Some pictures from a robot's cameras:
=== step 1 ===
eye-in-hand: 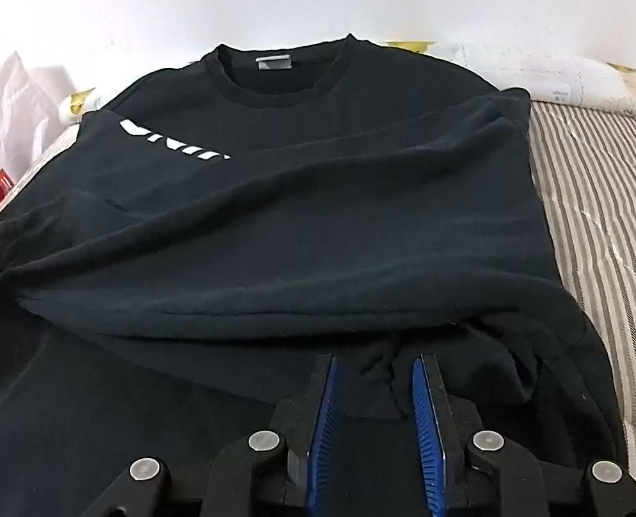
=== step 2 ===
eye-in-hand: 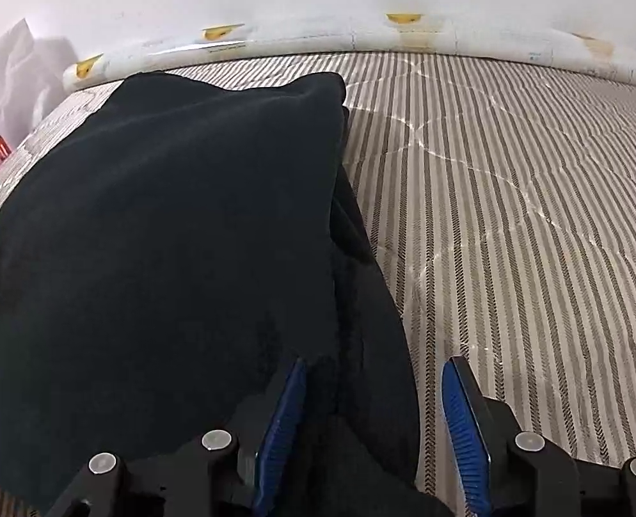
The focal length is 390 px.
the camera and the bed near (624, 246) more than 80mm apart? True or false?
true
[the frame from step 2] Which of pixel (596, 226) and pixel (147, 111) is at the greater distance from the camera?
pixel (147, 111)
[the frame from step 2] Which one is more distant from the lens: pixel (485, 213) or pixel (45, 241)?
pixel (485, 213)
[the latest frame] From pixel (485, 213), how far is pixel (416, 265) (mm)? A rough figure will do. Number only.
62
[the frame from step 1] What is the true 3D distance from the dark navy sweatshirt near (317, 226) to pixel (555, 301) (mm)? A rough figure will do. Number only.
137
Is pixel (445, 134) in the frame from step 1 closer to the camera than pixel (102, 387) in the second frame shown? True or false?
false
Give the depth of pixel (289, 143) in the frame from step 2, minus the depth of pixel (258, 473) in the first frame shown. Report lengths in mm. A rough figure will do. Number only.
123
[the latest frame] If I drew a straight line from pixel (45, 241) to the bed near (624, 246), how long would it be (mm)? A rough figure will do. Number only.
318
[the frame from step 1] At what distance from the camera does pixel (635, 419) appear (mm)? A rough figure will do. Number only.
140
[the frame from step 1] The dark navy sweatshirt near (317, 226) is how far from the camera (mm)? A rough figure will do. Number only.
231
